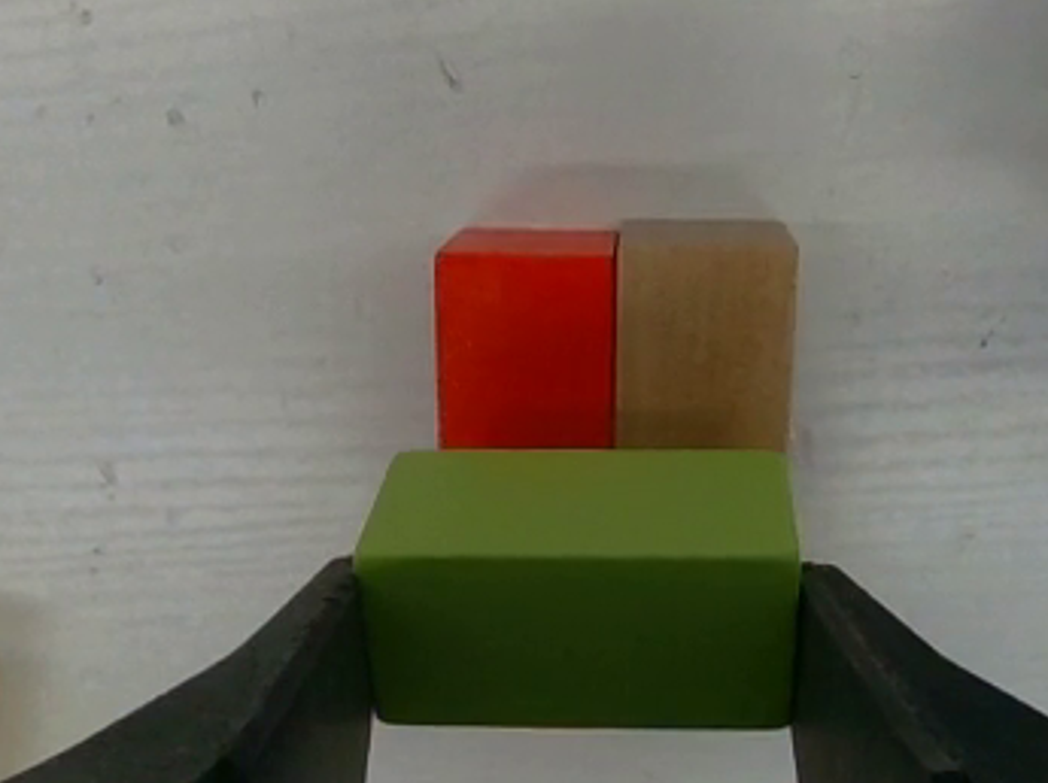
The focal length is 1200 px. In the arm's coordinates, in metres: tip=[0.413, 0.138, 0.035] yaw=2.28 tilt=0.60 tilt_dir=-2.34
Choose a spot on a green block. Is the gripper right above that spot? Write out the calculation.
Green block: at (581, 578)
Going straight down, the gripper lands at: (593, 566)
Offset right in the picture ≈ 0.000 m
Offset up in the picture ≈ 0.004 m
Picture right, in the arm's axes = (cos(yaw), sin(yaw)) = (cos(2.28), sin(2.28)) = (-0.651, 0.759)
Picture up, in the arm's axes = (-sin(yaw), cos(yaw)) = (-0.759, -0.651)
Move = offset right × picture right + offset up × picture up = 0.000 × (-0.651, 0.759) + 0.004 × (-0.759, -0.651) = (-0.003, -0.003) m
Target = tip + move = (0.413, 0.138) + (-0.003, -0.003) = (0.410, 0.135) m
Distance to move = √((-0.003)² + (-0.003)²) = 0.004 m
Lined up (within 0.02 m)? 0.004 < 0.02, so yes
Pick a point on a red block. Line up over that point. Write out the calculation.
Red block: at (527, 335)
Going straight down, the gripper lands at: (593, 566)
Offset right in the picture ≈ -0.012 m
Offset up in the picture ≈ 0.023 m
Picture right, in the arm's axes = (cos(yaw), sin(yaw)) = (cos(2.28), sin(2.28)) = (-0.651, 0.759)
Picture up, in the arm's axes = (-sin(yaw), cos(yaw)) = (-0.759, -0.651)
Move = offset right × picture right + offset up × picture up = -0.012 × (-0.651, 0.759) + 0.023 × (-0.759, -0.651) = (-0.010, -0.024) m
Target = tip + move = (0.413, 0.138) + (-0.010, -0.024) = (0.403, 0.114) m
Distance to move = √((-0.010)² + (-0.024)²) = 0.026 m
Lined up before the move (within 0.02 m)? 0.026 ≥ 0.02, so no
